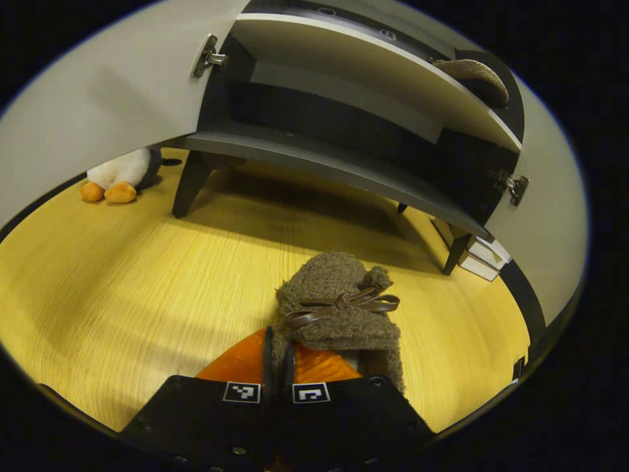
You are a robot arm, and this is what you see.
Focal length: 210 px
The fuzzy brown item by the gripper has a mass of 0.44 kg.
What's the spatial distance between the surface at (174, 109) and the bow at (340, 301)? around 237 millimeters
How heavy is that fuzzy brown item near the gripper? 0.44 kg
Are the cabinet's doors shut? No, they're open.
How far is the bow at (340, 301) from me, looking through this camera? around 123 millimeters
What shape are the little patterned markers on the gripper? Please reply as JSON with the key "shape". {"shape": "rectangular"}
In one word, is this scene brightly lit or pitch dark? Bright
